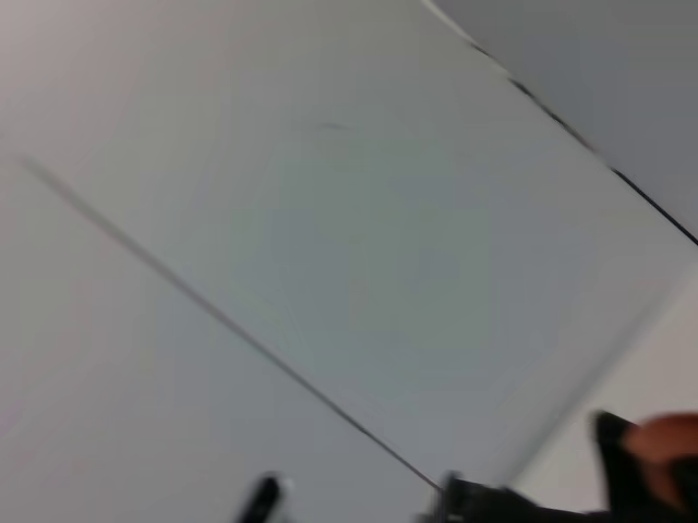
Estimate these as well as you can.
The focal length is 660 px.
<question>How far away does point (401, 435) sit from the point where this was shot?</question>
<answer>I'd estimate 75.3 centimeters.</answer>
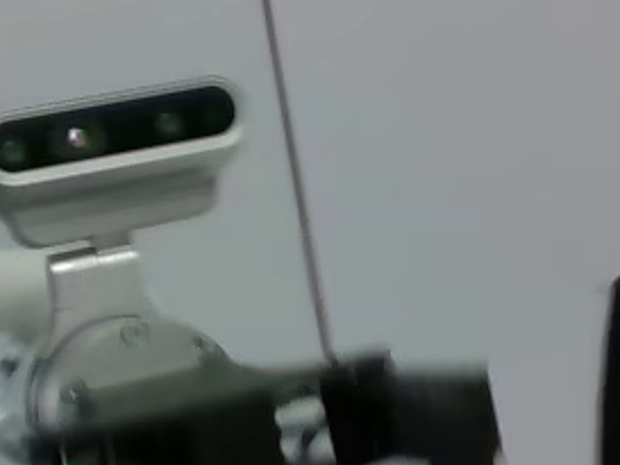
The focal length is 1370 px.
<question>How far away does point (405, 191) sit from the point where this was shot?</question>
<answer>I'd estimate 82.2 centimeters.</answer>
